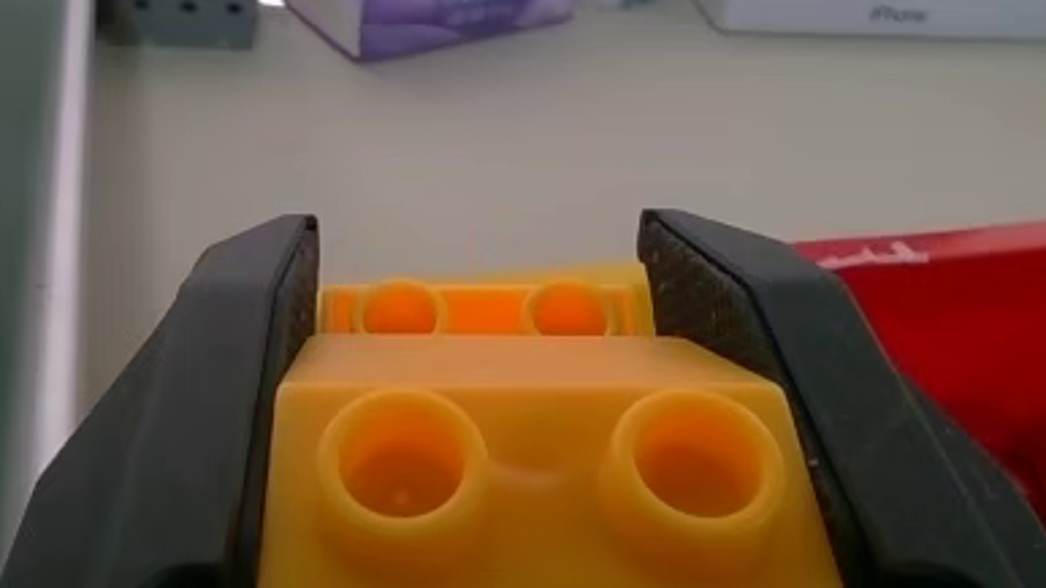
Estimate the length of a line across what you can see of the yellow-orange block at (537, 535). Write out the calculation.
True size ≈ 3.3 cm
Endpoints: (272, 535), (827, 535)
Apparent size = 827 − 272 = 555 px
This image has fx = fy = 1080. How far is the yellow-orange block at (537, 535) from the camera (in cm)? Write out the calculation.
Distance = focal length × true size ÷ apparent size = 1080 × 3.3 ÷ 555 = 6.4 cm
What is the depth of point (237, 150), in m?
0.404
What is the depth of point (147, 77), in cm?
44.5
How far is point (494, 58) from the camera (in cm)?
47.9
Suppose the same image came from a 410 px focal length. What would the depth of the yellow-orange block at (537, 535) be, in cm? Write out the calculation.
Distance = focal length × true size ÷ apparent size = 410 × 3.3 ÷ 555 = 2.4 cm
